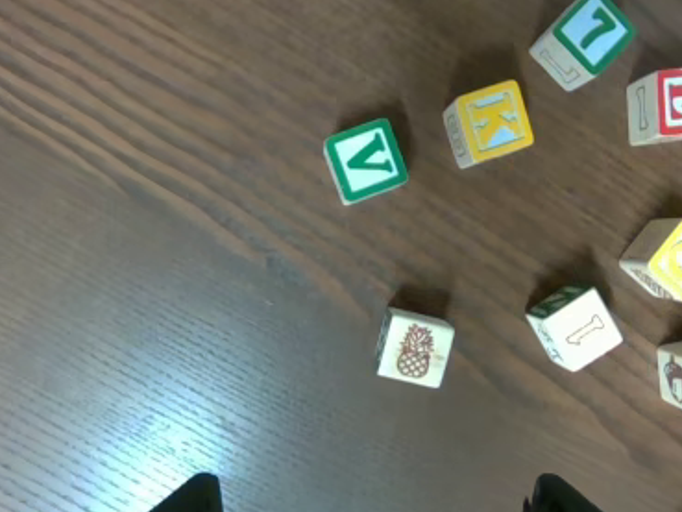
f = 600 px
Q: Which sideways direction, as seen in the image, moves the gripper toward the block at pixel (584, 39)?
A: right
Q: Please indicate whether the cube at pixel (671, 259) is to the left or right of the robot's gripper in the image.
A: right
Q: If the robot picked up the cube at pixel (671, 259), which way would it have to carry it in the image to reach the block at pixel (584, 39), down or up?
A: up
